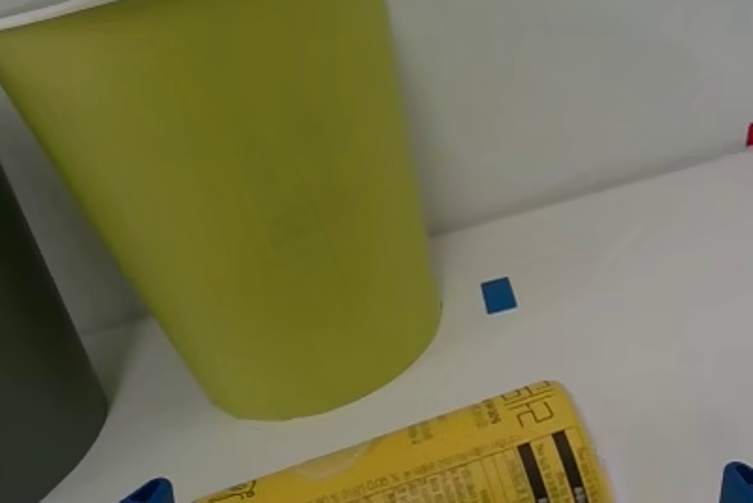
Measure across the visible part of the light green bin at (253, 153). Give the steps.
True size ~ 16.1 cm
Edge pixels: (84, 208), (408, 151)
Size in pixels = sqrt((408 - 84)**2 + (208 - 151)**2) = 329 px
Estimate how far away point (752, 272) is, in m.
0.42
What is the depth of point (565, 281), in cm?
45.8
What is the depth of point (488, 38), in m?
0.48
